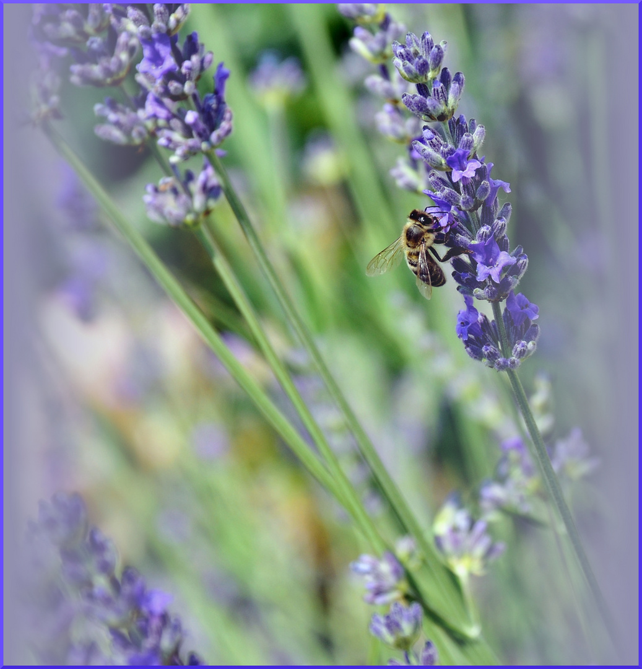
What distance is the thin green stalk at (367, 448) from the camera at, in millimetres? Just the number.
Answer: 138
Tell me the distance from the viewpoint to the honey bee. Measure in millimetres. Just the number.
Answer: 150
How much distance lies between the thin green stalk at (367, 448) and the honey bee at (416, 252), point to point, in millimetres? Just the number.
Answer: 34
